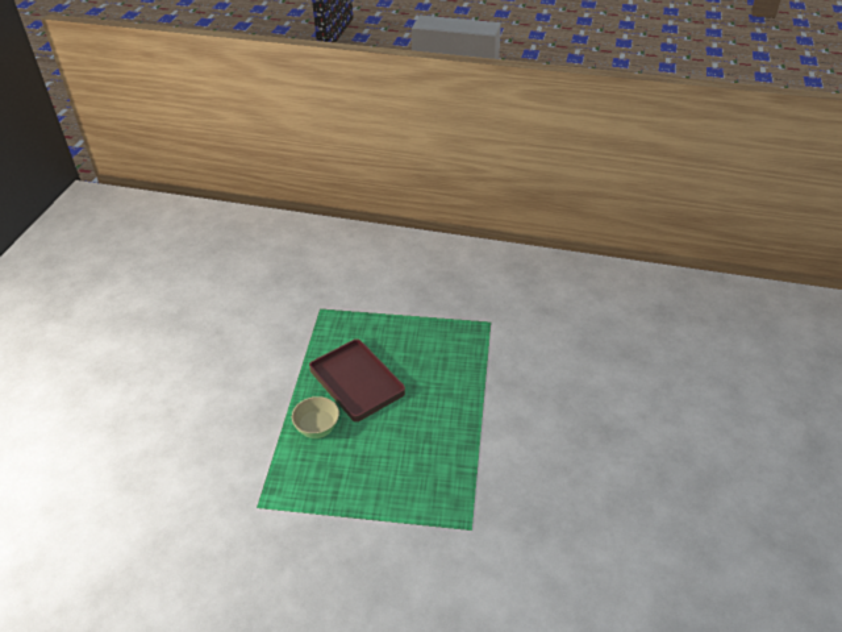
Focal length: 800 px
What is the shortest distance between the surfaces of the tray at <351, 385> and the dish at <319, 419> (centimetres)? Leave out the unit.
1.3

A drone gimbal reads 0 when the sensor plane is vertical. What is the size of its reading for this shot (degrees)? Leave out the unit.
44

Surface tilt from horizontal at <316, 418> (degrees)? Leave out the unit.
1

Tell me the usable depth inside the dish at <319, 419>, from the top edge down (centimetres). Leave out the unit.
1.8

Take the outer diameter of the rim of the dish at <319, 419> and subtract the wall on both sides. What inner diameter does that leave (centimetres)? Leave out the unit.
5.7

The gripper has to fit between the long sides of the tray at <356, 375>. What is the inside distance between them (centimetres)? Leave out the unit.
7.9

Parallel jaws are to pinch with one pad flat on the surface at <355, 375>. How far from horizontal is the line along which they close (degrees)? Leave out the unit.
90

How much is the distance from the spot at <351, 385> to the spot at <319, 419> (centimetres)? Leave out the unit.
7.1

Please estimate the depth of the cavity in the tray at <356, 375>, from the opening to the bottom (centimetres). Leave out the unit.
1.0

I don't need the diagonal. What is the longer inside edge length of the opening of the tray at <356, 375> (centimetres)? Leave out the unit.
11.6

